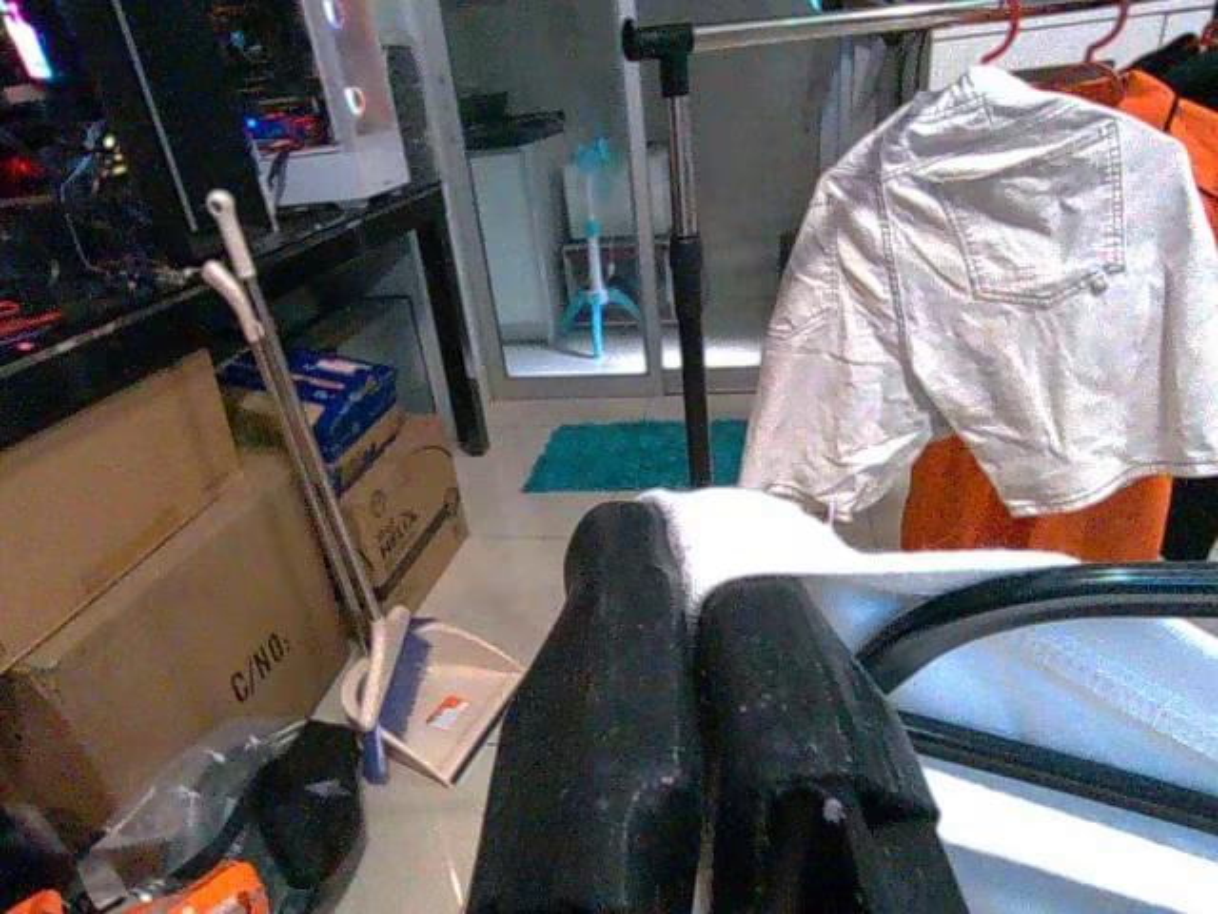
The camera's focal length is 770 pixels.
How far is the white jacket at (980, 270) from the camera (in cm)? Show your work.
Physical span ≈ 39.6 cm
Endpoints: (980, 67), (980, 461)
Apparent span = 461 - 67 = 394 px
Distance = focal length × physical span / apparent span = 770 × 39.6 / 394 = 77.4 cm
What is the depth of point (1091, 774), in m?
0.107
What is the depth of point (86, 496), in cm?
88.8
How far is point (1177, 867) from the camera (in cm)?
10.5
